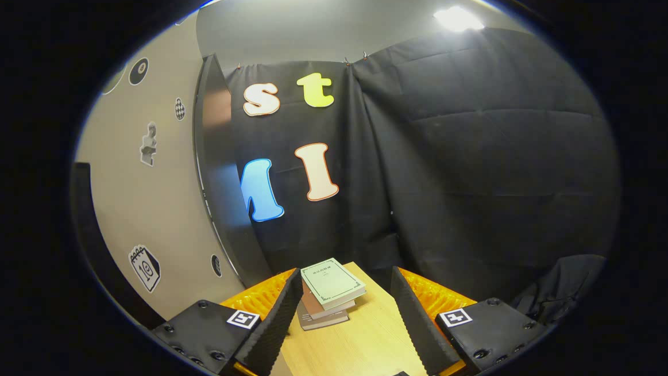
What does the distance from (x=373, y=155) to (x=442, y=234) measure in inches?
21.23

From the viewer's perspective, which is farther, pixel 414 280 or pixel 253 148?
pixel 253 148

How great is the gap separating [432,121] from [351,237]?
764mm

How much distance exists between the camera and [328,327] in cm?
44.3

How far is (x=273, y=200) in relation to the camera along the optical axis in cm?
78.3

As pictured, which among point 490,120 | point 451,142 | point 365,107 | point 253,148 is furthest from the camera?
point 365,107

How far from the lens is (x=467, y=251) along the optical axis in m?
0.56

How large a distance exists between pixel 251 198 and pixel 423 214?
2.446 feet

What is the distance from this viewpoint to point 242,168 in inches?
28.68

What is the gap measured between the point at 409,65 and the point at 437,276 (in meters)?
1.15

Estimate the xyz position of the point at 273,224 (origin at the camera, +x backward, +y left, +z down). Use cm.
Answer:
(-79.3, 28.0, 18.6)

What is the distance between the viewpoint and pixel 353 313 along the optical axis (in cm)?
49.7

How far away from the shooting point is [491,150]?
46.1cm

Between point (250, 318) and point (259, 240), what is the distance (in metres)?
0.78

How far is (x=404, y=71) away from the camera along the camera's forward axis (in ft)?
2.22

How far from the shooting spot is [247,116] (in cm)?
73.0

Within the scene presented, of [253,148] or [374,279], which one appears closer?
[253,148]

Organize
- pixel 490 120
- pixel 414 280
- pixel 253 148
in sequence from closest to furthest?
pixel 414 280
pixel 490 120
pixel 253 148

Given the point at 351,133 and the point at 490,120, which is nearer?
the point at 490,120

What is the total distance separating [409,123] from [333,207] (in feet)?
1.93

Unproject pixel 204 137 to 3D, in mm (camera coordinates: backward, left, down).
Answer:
(-278, 252, -112)

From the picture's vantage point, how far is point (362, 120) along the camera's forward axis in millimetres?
914

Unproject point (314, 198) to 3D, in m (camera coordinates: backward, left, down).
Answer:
(-0.882, 0.094, 0.055)
